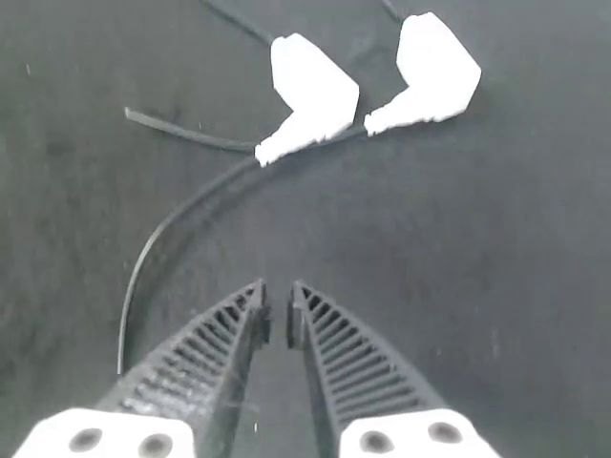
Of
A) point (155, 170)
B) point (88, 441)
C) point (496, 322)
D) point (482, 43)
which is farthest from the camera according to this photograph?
point (482, 43)

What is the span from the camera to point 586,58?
0.234 meters

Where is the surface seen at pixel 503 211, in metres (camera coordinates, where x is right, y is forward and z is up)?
(0.099, 0.212, 0.006)

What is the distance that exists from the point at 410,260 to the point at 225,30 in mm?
161

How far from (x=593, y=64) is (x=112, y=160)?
259 mm

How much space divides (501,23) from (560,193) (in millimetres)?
102

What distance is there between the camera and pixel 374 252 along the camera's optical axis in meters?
0.206

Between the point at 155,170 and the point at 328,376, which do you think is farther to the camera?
the point at 155,170

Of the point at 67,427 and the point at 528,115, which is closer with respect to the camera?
the point at 67,427

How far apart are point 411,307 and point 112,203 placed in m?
0.152

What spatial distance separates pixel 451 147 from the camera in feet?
0.728

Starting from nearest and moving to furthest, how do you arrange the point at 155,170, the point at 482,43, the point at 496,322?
1. the point at 496,322
2. the point at 155,170
3. the point at 482,43

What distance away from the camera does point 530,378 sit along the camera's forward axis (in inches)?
7.52

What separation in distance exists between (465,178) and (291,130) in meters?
0.090

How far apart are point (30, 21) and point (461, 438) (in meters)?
0.291

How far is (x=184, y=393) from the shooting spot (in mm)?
85

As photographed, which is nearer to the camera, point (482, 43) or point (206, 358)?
point (206, 358)

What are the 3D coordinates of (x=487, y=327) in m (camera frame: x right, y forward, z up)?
(0.085, 0.197, -0.047)

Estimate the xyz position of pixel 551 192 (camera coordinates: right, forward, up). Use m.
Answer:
(0.123, 0.214, 0.015)

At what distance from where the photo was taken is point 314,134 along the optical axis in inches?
8.70

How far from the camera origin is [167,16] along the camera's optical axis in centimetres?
24.5

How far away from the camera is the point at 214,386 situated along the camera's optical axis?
0.087 m

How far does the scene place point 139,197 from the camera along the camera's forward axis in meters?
0.214
